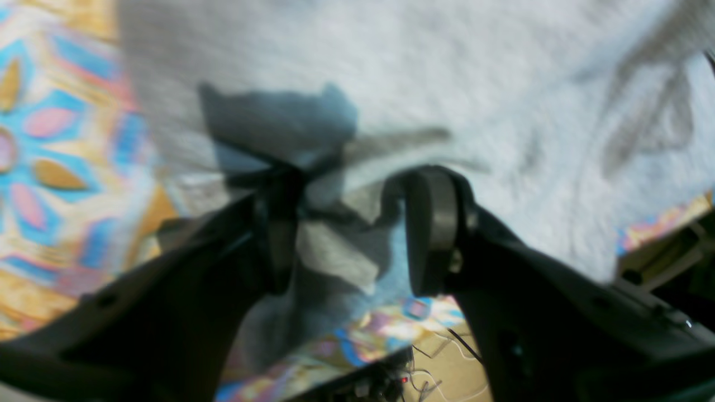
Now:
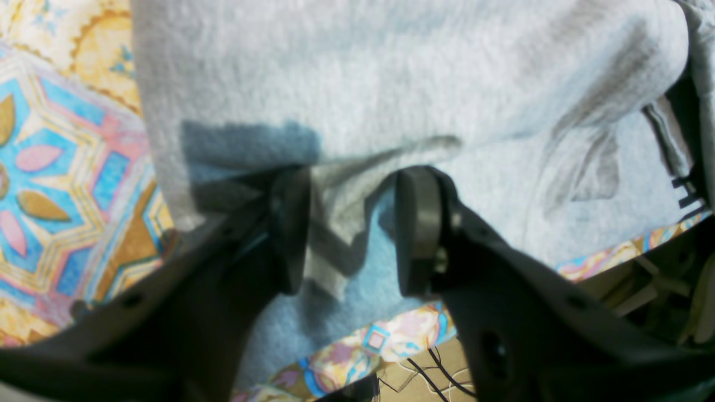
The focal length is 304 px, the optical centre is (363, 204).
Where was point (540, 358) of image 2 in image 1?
on the gripper
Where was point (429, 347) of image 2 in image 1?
hidden
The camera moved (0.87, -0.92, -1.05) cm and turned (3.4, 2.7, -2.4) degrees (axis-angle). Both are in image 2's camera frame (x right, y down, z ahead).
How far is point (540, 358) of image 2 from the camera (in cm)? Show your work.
In image 1: it moves with the camera, so can't triangulate
Depth by eye ≈ 6.0 cm
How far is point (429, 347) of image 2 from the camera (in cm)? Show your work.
In image 1: hidden, so can't triangulate
Depth by eye ≈ 17.7 cm
